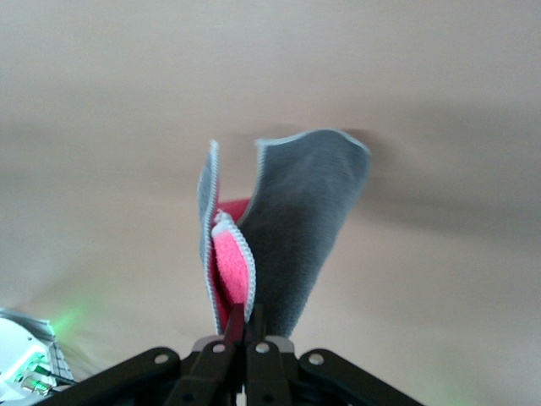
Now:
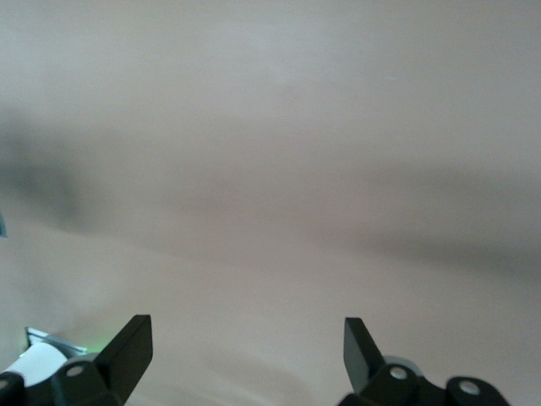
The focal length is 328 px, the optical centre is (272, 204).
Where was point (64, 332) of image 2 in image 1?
[22, 305]
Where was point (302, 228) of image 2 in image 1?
hidden
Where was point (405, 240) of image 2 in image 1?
[397, 182]
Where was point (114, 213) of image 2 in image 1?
[46, 170]
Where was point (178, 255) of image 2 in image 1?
[130, 216]
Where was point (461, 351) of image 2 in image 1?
[460, 304]
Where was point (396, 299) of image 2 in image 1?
[386, 251]
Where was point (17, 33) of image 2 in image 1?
out of view
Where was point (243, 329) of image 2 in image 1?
hidden
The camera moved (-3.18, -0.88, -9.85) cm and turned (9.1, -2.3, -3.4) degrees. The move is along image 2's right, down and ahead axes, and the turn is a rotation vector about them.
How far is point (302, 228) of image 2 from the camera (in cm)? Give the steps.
Match in image 1: hidden, so can't triangulate
Estimated depth ~ 52.0 cm
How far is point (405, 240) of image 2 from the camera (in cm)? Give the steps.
Match in image 1: (397, 182)
Lens distortion: small
Without the rotation = (397, 182) rotated by (-9.1, 2.3, 3.4) degrees = (412, 242)
Disparity in x = 412 - 405 = 7 px, too small to triangulate
Estimated depth ~ 47.6 cm
